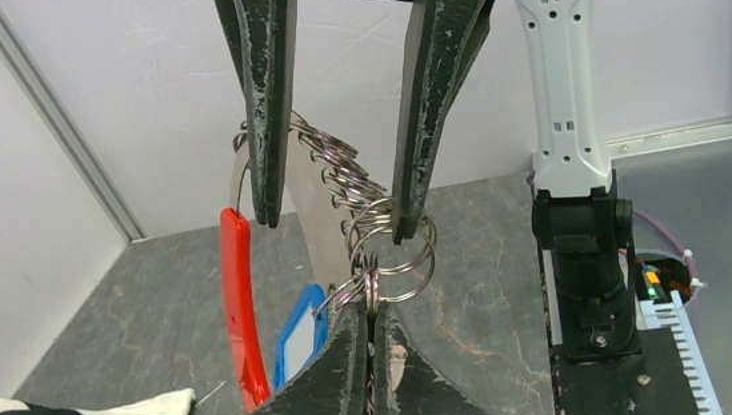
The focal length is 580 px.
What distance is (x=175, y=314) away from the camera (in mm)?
816

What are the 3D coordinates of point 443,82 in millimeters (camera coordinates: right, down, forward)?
(17, -27, 125)

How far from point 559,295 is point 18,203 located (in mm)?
782

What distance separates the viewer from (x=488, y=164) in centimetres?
88.0

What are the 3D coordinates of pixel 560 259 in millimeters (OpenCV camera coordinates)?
(193, 52, 564)

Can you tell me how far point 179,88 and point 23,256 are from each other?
1.123 ft

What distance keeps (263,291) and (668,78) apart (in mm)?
621

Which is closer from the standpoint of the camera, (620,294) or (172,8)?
(620,294)

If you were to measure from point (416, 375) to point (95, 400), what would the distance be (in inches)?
29.04

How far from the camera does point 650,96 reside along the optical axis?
79.0 cm

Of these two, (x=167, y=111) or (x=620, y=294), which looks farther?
(x=167, y=111)

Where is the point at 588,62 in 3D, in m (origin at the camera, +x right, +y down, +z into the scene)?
(0.176, -0.114, 0.456)

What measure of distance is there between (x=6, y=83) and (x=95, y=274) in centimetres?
32.3

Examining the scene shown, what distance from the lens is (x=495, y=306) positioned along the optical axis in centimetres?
63.6

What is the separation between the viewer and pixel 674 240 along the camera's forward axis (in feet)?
2.053

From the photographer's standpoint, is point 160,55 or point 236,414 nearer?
point 236,414

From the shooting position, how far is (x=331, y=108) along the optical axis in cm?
87.8

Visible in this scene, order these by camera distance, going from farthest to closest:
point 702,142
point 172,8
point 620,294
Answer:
point 172,8 → point 702,142 → point 620,294

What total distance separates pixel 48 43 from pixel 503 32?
67.4 cm

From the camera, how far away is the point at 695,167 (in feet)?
2.392

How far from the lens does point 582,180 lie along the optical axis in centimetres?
49.5

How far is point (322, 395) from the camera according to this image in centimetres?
8.6

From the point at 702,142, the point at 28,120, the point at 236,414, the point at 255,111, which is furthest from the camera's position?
the point at 28,120
